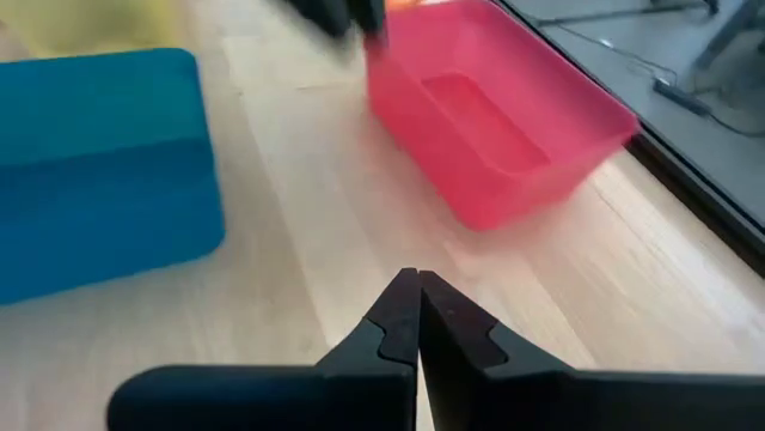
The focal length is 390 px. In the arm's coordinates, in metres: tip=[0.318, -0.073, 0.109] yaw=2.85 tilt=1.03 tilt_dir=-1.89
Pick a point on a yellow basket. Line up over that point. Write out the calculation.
Yellow basket: pixel (62, 28)
Spot straight below the gripper: (391, 394)
Offset right in the image ≈ -0.267 m
Offset up in the image ≈ 0.256 m
Image right, in the arm's axes = (cos(yaw), sin(yaw)) = (cos(2.85), sin(2.85)) = (-0.958, 0.287)
Image up, in the arm's axes = (-sin(yaw), cos(yaw)) = (-0.287, -0.958)
Move = offset right × image right + offset up × image up = -0.267 × (-0.958, 0.287) + 0.256 × (-0.287, -0.958) = (0.182, -0.322) m
Target = tip + move = (0.318, -0.073) + (0.182, -0.322) = (0.500, -0.395) m
Distance to move = √(0.182² + (-0.322)²) = 0.370 m
Lined up to begin with (within 0.02 m)? 0.370 ≥ 0.02, so no
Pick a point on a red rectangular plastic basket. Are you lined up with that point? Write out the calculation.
Red rectangular plastic basket: pixel (506, 125)
Spot straight below the gripper: (391, 394)
Offset right in the image ≈ 0.103 m
Offset up in the image ≈ 0.226 m
Image right, in the arm's axes = (cos(yaw), sin(yaw)) = (cos(2.85), sin(2.85)) = (-0.958, 0.287)
Image up, in the arm's axes = (-sin(yaw), cos(yaw)) = (-0.287, -0.958)
Move = offset right × image right + offset up × image up = 0.103 × (-0.958, 0.287) + 0.226 × (-0.287, -0.958) = (-0.164, -0.187) m
Target = tip + move = (0.318, -0.073) + (-0.164, -0.187) = (0.154, -0.260) m
Distance to move = √((-0.164)² + (-0.187)²) = 0.249 m
Lined up (within 0.02 m)? 0.249 ≥ 0.02, so no
